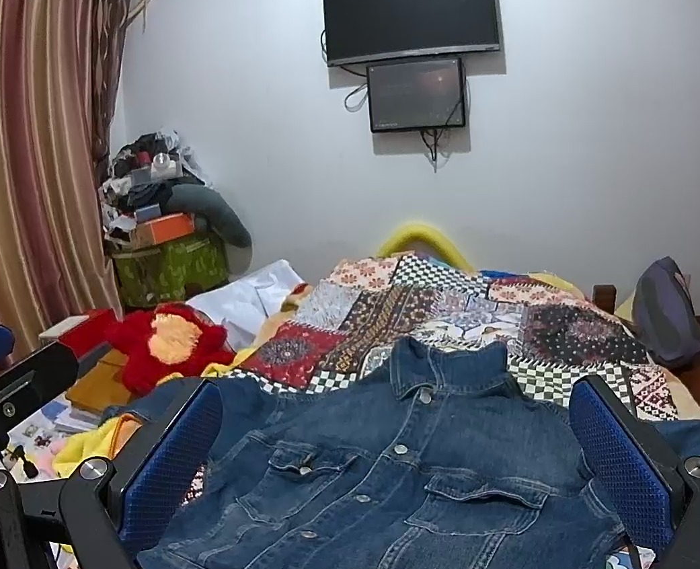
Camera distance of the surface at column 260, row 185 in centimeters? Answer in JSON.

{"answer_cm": 198}

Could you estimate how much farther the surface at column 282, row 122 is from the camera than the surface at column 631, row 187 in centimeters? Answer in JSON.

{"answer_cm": 40}

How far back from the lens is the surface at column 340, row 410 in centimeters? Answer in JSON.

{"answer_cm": 61}

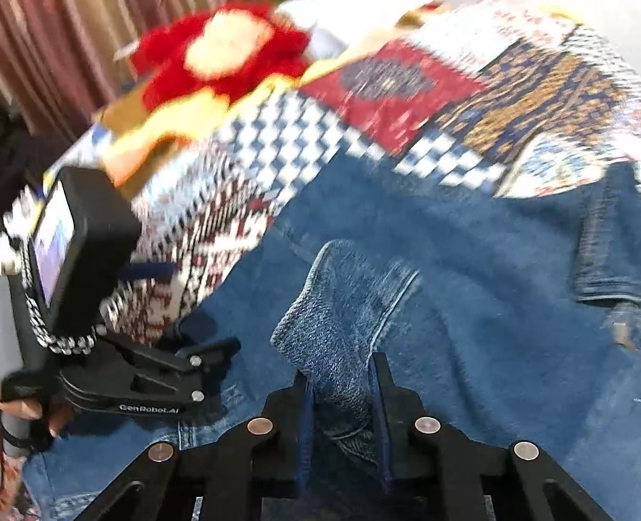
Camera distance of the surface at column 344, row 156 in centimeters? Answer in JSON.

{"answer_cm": 29}

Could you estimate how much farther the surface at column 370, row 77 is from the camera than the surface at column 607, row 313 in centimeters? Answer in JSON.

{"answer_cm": 21}

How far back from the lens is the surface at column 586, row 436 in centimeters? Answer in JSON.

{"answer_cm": 13}

